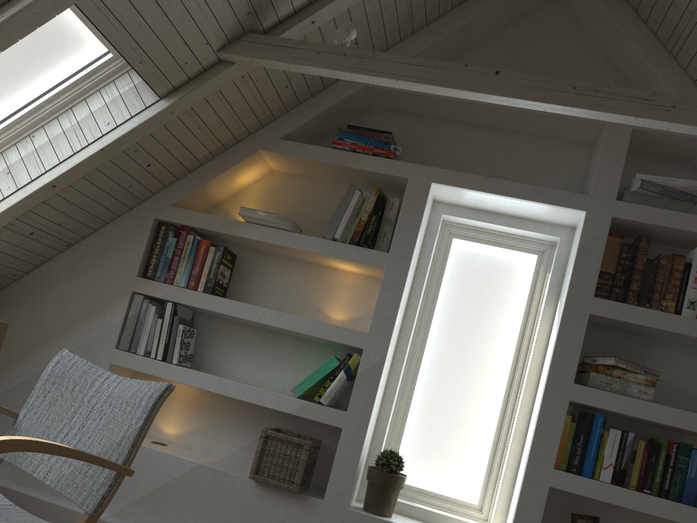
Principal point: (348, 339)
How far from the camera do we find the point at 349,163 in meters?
2.47

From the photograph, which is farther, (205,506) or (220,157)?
(220,157)

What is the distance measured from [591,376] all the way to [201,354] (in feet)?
5.34

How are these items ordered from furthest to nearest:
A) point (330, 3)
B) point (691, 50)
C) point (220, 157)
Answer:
point (220, 157)
point (691, 50)
point (330, 3)

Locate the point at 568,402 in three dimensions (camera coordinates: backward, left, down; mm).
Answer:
(-2197, -806, 233)

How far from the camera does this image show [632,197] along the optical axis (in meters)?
2.27

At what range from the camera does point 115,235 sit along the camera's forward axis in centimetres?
261

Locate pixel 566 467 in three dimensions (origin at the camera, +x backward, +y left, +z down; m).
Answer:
(-2.21, -0.80, 0.47)

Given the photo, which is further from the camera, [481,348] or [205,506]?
[481,348]

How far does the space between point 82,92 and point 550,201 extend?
177 cm

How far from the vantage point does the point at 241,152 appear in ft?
8.40

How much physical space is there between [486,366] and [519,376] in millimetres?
158

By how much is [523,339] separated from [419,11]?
139cm

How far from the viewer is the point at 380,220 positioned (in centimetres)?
247

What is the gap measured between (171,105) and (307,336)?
3.30 feet

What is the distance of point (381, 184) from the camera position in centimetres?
257

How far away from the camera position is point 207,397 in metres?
2.65

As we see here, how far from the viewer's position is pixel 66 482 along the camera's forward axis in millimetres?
1434

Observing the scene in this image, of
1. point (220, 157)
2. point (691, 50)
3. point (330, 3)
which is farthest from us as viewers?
point (220, 157)

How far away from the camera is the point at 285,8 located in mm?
2015

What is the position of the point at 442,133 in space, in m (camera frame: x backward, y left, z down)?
(-2.63, -0.41, -0.91)

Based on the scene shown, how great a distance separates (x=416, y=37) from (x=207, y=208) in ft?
3.84

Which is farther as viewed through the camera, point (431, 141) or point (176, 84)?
point (431, 141)
